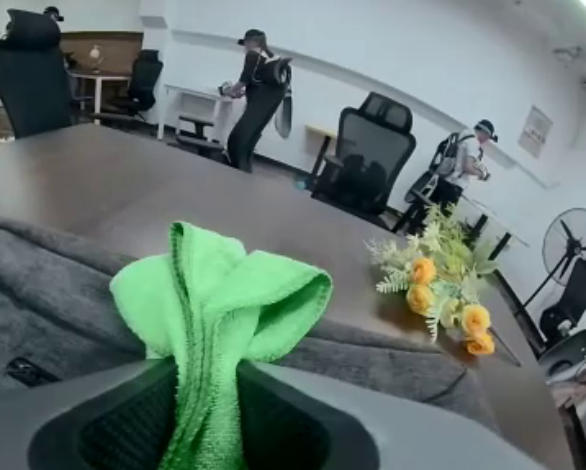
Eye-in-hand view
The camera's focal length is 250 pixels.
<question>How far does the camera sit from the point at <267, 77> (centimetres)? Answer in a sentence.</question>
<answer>The camera is separated from the point at <267, 77> by 121.6 cm.</answer>
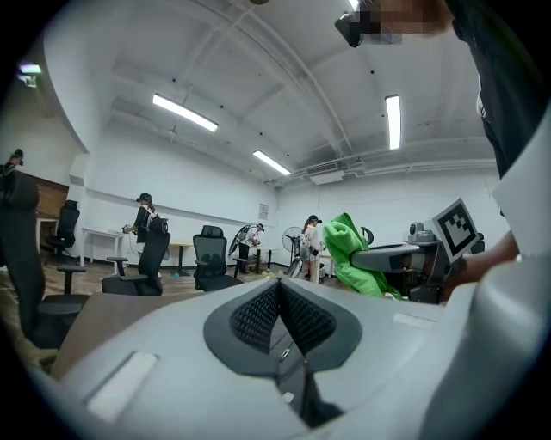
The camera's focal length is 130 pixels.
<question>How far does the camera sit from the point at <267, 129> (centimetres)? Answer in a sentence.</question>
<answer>The camera is separated from the point at <267, 129> by 258.3 cm.</answer>
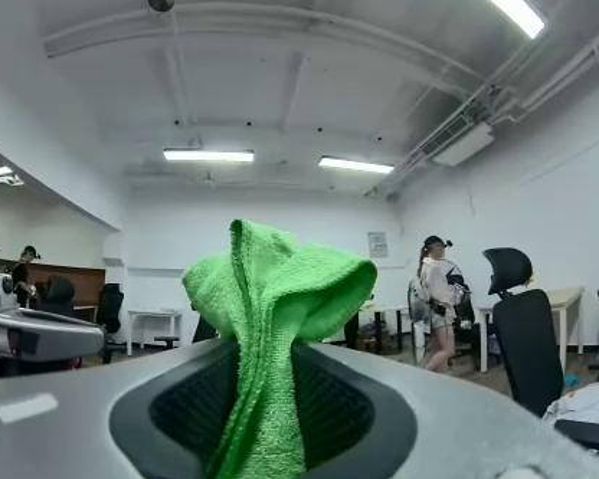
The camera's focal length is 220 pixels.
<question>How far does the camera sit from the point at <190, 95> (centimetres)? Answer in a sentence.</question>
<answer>The camera is separated from the point at <190, 95> by 210.0 cm.</answer>
